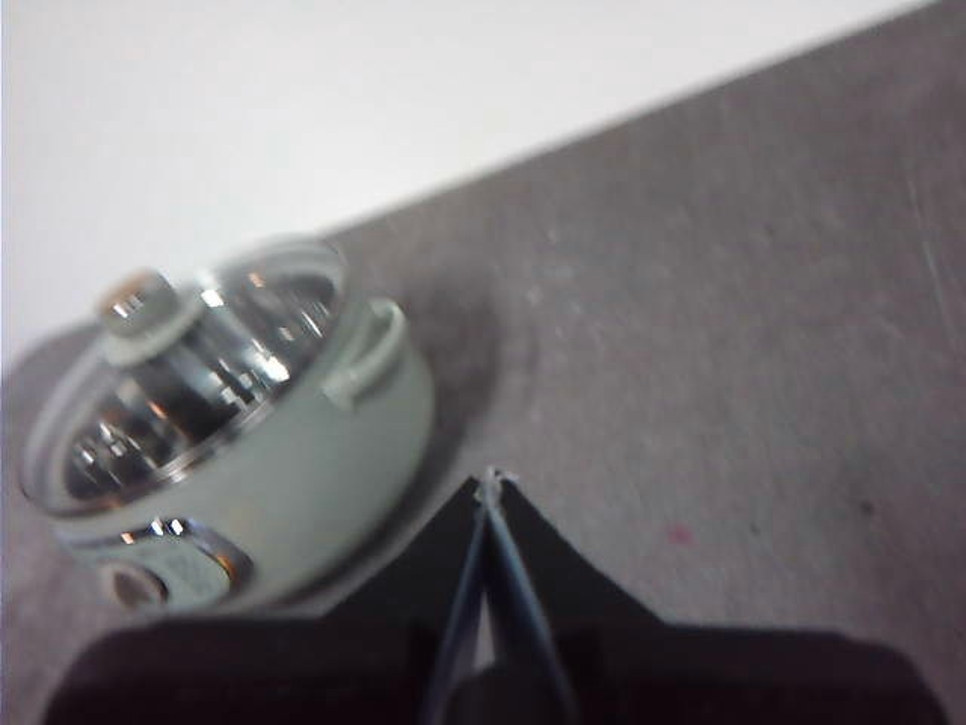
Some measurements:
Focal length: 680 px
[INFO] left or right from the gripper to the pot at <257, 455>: left
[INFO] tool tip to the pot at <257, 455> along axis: 21cm
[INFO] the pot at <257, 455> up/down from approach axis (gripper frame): down by 11cm
